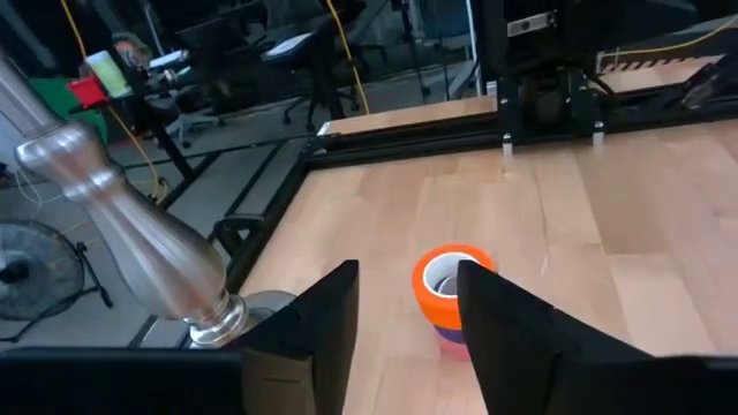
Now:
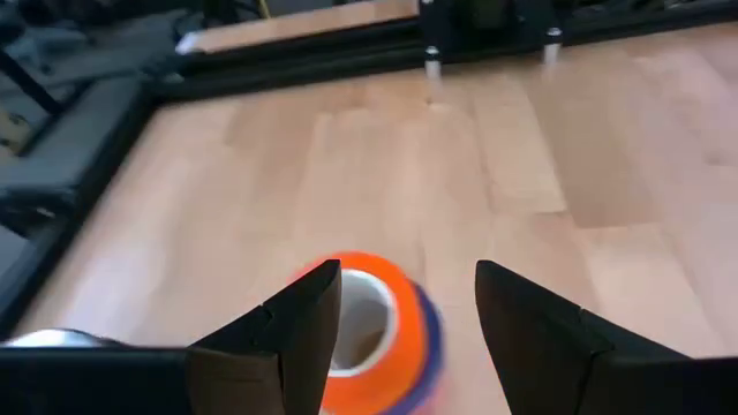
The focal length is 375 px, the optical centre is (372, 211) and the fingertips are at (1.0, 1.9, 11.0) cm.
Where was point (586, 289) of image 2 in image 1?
[611, 295]
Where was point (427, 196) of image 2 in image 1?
[500, 232]
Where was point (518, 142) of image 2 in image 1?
[568, 199]
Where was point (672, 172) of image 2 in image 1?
[684, 221]
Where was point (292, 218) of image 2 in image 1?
[405, 243]
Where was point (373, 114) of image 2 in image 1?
[462, 178]
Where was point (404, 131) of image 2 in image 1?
[485, 191]
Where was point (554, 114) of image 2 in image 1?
[597, 181]
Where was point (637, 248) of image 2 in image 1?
[651, 269]
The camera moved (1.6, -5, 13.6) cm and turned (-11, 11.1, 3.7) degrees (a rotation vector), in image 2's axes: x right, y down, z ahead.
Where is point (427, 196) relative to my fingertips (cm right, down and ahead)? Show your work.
Same point in image 1: (500, 232)
Lens distortion: small
Without the rotation = (500, 232) rotated by (11, -11.1, -3.7) degrees = (422, 154)
Shift in y = 154 - 196 = -42 px
Pixels from centre = 154 - 211 = -57 px
Depth = (focal length * move down - pixels from centre * move ahead) / shift = (375 * (-5) - (-57) * 13.6) / (-42) = (-1875 - (-775.2)) / (-42) = -1099.8 / (-42) = 26.2 cm
Right of the camera = (x - centre x) * depth / focal length = (427 - 372) * 26.2 / 375 = 3.8 cm
Down from the camera = (y - centre y) * depth / focal length = (196 - 211) * 26.2 / 375 = -1.0 cm
From the fingertips = (right, down, depth) - fingertips = (3.8, -1.0, 26.2) - (1.0, 1.9, 11.0) = (2.8, -2.9, 15.2) cm
Between the fingers? no
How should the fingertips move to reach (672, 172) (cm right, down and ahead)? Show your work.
Same point in image 1: (684, 221)
Lens distortion: small
Without the rotation = (684, 221) rotated by (11, -11.1, -3.7) degrees = (579, 136)
Shift in x = 579 - 672 = -93 px
Pixels from centre = 579 - 372 = 207 px
Depth = (focal length * move right - pixels from centre * move ahead) / shift = (375 * 1.6 - 207 * 13.6) / (-93) = (600 - 2815.2) / (-93) = -2215.2 / (-93) = 23.8 cm
Right of the camera: about 19.3 cm
Down from the camera: about -2.5 cm
From the fingertips = (right, down, depth) - fingertips = (19.3, -2.5, 23.8) - (1.0, 1.9, 11.0) = (18.3, -4.4, 12.8) cm
Between the fingers? no
